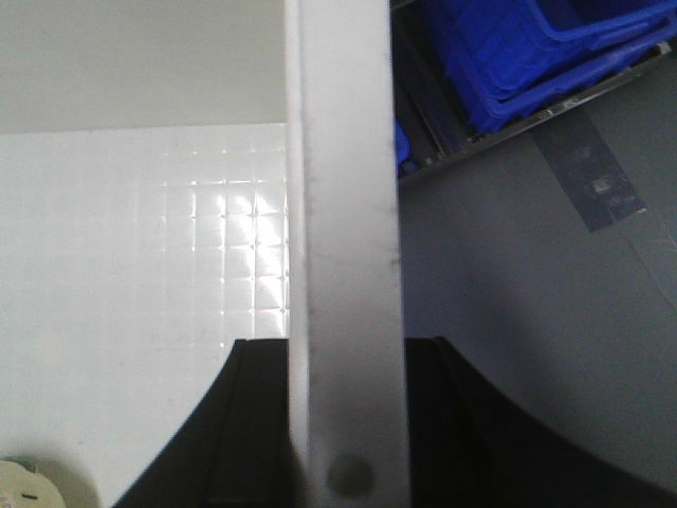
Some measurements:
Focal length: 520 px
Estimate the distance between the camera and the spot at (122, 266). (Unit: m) 0.313
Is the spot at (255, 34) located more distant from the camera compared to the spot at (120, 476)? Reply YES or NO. NO
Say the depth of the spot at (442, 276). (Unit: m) 1.198
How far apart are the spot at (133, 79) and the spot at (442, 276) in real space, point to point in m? 1.007
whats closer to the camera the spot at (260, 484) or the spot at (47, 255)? spot at (260, 484)
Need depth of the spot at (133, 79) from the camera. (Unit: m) 0.266
